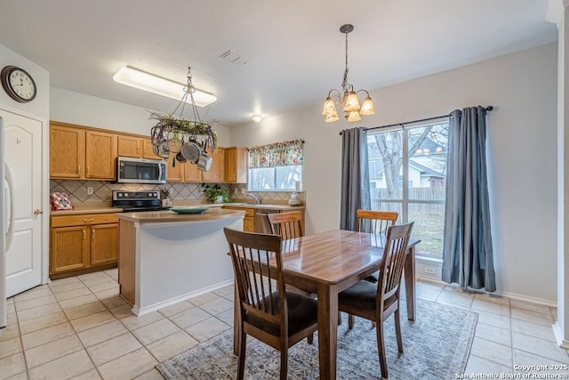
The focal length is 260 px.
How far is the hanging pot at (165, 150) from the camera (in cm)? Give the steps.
Edge pixels: (161, 143), (166, 159)
True size ~ 16.5 cm
Size in the image = sqrt((166 - 161)**2 + (159 - 143)**2) = 17 px
Depth = focal length * true size / size in the image = 260 * 16.5 / 17 = 252.4 cm
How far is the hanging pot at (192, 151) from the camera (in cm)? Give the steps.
Edge pixels: (195, 142), (186, 161)
True size ~ 20.9 cm
Size in the image = sqrt((195 - 186)**2 + (161 - 142)**2) = 21 px
Depth = focal length * true size / size in the image = 260 * 20.9 / 21 = 258.8 cm
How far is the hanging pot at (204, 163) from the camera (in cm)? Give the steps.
Edge pixels: (207, 154), (201, 170)
True size ~ 17.8 cm
Size in the image = sqrt((207 - 201)**2 + (170 - 154)**2) = 17 px
Depth = focal length * true size / size in the image = 260 * 17.8 / 17 = 272.2 cm
